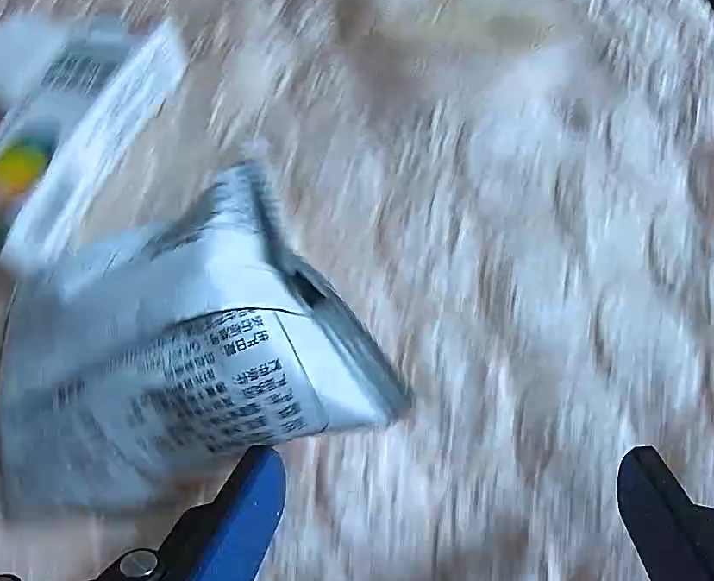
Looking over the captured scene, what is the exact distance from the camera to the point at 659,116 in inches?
6.66

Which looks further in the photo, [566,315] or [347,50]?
[347,50]

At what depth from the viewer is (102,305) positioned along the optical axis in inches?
4.95

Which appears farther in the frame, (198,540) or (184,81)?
(184,81)

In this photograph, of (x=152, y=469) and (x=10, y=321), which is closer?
(x=152, y=469)

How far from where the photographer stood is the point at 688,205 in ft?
0.499

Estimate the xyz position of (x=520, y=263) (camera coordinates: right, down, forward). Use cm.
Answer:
(4.8, -0.8, 15.3)

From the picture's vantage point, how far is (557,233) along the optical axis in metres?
0.155

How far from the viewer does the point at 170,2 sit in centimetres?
22.7

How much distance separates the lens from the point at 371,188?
170mm

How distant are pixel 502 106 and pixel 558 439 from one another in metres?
0.117

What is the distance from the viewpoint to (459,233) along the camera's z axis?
160 mm

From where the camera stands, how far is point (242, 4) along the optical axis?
21.8cm

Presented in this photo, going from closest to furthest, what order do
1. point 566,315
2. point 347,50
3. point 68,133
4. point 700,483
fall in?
point 700,483 → point 566,315 → point 68,133 → point 347,50

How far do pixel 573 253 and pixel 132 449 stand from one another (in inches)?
5.35

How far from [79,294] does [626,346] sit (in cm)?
15.2

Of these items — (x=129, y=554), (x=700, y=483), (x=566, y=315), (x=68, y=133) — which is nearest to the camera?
(x=129, y=554)

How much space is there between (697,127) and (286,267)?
15.9 centimetres

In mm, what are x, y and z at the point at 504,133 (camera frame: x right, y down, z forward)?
(49, -55, 173)

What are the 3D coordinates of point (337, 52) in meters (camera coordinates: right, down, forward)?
(-0.010, -0.095, 0.198)

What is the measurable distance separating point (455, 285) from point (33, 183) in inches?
5.78

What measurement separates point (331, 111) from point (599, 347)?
0.122 meters

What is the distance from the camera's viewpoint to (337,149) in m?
0.178
